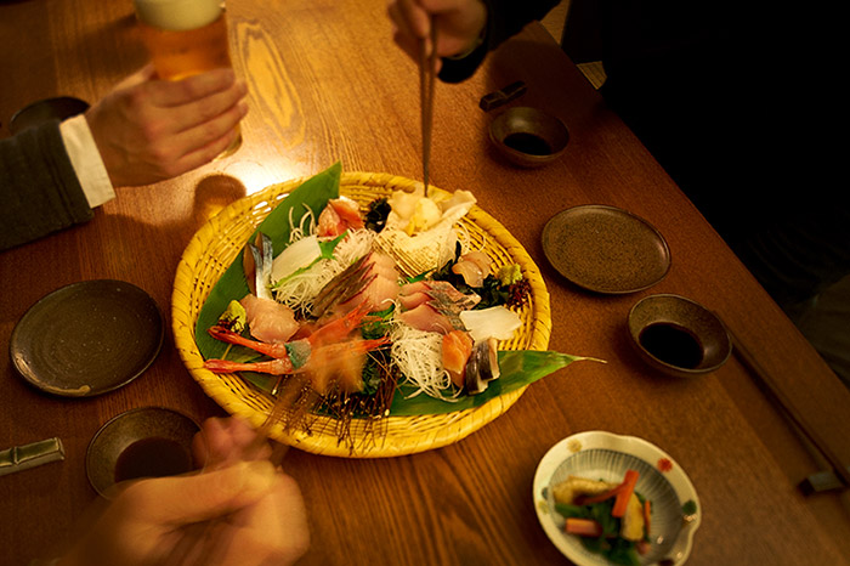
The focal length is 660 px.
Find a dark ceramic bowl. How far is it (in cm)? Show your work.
Pixel: (140, 447)
Endpoints: (86, 467), (198, 426)
Size in the image = sqrt((198 - 86)^2 + (467 - 426)^2) = 119 px
Actual size: about 9.5 cm
Distance from the camera = focal length * actual size / size in the image = 660 * 9.5 / 119 = 52.7 cm
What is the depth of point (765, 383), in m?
0.632
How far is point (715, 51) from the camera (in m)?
0.900
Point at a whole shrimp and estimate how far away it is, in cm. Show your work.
Pixel: (304, 352)
Endpoints: (204, 362), (386, 343)
Size in the image = sqrt((386 - 204)^2 + (362 - 343)^2) = 183 px
Actual size: about 16.3 cm
Distance from the camera = focal length * actual size / size in the image = 660 * 16.3 / 183 = 58.8 cm
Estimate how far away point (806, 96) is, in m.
0.837
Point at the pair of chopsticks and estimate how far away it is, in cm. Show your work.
Pixel: (426, 96)
Endpoints: (425, 196), (430, 18)
Size in the image = sqrt((430 - 425)^2 + (196 - 18)^2) = 178 px
Actual size: about 16.6 cm
Distance from the camera = focal length * actual size / size in the image = 660 * 16.6 / 178 = 61.6 cm
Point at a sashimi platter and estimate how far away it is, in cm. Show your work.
Pixel: (362, 313)
Endpoints: (176, 295), (584, 357)
Size in the image = sqrt((584 - 176)^2 + (357 - 295)^2) = 413 px
Actual size: about 40.0 cm
Distance from the camera = focal length * actual size / size in the image = 660 * 40.0 / 413 = 63.9 cm
